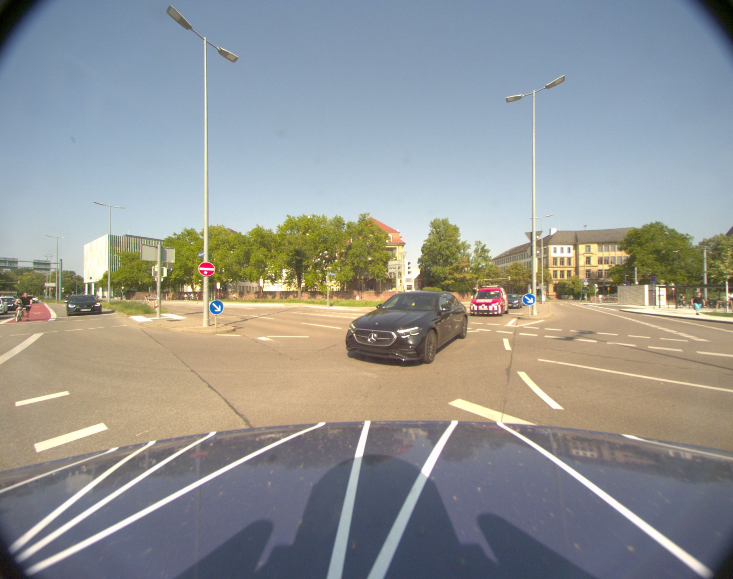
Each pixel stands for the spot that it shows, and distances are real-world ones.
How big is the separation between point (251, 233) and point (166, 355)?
54.8 meters

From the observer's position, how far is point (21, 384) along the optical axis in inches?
194

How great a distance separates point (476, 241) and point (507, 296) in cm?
5466

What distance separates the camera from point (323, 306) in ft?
91.7

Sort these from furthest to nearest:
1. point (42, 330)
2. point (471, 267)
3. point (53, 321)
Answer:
1. point (471, 267)
2. point (53, 321)
3. point (42, 330)

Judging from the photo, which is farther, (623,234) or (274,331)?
(623,234)

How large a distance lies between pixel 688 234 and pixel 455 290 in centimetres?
5878

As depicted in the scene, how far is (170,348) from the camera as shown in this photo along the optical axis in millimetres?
7817

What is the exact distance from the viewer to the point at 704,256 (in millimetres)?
60480

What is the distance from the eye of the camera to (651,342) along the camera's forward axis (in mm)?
7484

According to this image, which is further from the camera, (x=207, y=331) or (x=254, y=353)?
(x=207, y=331)

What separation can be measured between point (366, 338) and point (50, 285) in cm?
10403

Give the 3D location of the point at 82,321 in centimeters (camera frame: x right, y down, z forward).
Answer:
(-1740, 179, 1567)

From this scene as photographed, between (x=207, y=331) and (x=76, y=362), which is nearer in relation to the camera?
(x=76, y=362)

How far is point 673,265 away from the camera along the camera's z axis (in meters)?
63.2

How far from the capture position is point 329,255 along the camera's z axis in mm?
60383

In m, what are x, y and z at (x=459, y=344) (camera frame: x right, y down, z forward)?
(2.71, 1.53, 7.64)

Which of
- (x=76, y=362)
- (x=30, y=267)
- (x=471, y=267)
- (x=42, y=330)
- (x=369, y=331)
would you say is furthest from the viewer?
(x=471, y=267)

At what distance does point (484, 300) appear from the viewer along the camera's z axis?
15.8 metres

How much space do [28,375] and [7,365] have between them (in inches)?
65.2

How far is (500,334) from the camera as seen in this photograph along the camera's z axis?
9052 millimetres

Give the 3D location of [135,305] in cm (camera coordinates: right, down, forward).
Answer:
(-1784, 98, 1972)

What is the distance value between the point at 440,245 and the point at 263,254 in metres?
43.2
